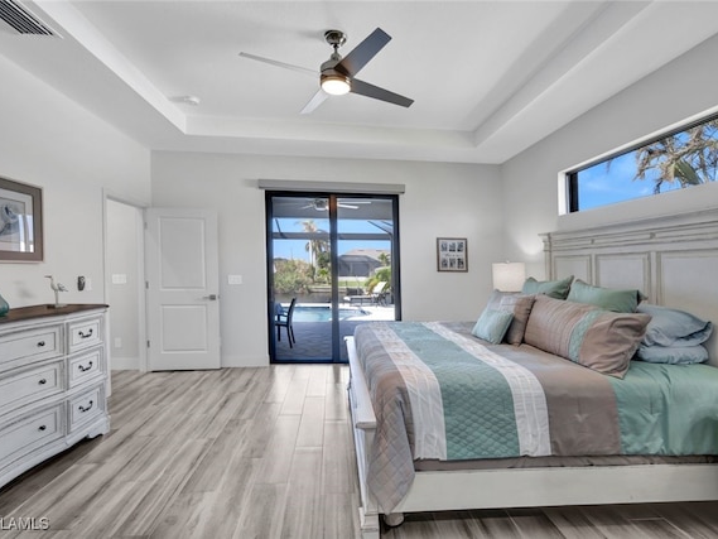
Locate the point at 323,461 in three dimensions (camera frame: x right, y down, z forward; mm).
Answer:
(-230, 1259, 2279)

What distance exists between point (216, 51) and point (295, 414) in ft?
9.79

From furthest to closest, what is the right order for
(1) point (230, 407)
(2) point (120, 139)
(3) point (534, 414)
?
(2) point (120, 139), (1) point (230, 407), (3) point (534, 414)

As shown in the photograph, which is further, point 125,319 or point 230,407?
point 125,319

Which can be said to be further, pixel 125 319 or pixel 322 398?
pixel 125 319

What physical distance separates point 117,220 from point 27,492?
3337mm

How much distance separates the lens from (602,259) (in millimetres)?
2872

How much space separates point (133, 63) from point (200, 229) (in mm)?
1871

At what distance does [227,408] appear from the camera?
3147 millimetres

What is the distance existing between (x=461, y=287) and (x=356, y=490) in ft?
10.8

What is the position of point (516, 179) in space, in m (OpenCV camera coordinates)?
(2.03, -1.15, 4.41)

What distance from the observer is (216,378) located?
13.1 ft

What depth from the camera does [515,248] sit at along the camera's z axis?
4458 millimetres

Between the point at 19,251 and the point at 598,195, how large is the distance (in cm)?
470

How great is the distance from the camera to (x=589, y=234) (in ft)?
9.94

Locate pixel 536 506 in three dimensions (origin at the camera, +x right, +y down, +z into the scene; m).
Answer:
(0.89, 1.19, 1.72)

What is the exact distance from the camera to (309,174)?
4491mm

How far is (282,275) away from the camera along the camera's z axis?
4710 mm

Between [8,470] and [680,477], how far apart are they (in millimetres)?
3571

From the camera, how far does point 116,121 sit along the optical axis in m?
3.50

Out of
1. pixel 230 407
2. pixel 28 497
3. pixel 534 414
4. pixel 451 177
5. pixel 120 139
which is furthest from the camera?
pixel 451 177

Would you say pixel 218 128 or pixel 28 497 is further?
pixel 218 128

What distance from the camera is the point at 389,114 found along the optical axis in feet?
12.1
